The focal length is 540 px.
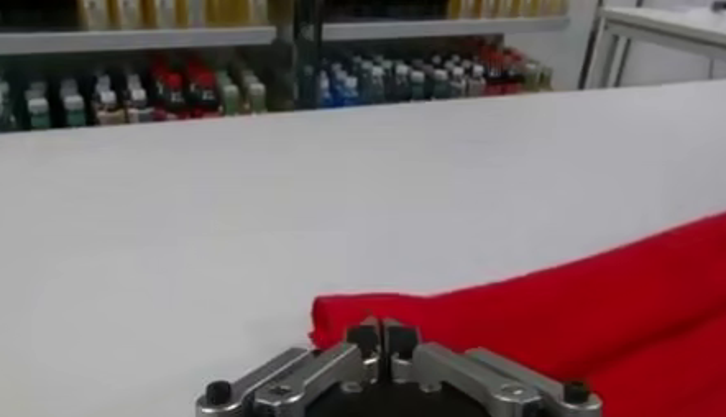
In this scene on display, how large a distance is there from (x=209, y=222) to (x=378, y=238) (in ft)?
0.389

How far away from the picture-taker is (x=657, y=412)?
0.250 metres

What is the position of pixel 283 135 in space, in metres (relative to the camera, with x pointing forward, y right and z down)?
(0.523, -0.078, -0.071)

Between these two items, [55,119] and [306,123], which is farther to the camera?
[55,119]

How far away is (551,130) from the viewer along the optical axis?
60.0cm

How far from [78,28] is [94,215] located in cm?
96.3

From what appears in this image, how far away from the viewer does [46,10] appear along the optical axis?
111.7 cm

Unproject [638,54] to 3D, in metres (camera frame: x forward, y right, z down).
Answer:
(2.750, 1.386, -0.774)

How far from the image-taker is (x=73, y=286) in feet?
1.001

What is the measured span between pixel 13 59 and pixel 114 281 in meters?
1.295

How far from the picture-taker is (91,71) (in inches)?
54.29

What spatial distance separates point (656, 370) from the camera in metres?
0.264

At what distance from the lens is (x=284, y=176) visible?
44.7 centimetres

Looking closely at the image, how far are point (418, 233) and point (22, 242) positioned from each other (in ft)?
0.856

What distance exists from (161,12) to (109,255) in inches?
40.71

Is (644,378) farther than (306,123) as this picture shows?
No

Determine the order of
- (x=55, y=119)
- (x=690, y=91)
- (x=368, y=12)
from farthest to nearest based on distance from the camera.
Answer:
(x=368, y=12) → (x=55, y=119) → (x=690, y=91)

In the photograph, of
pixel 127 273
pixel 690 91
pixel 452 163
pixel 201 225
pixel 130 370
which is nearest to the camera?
pixel 130 370

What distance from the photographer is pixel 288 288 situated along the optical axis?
0.321 metres

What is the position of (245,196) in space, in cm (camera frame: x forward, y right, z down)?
(41.4, -9.0, -1.0)

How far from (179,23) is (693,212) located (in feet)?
3.734

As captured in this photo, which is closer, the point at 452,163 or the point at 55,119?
the point at 452,163

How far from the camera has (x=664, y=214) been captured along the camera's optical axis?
44.7 centimetres
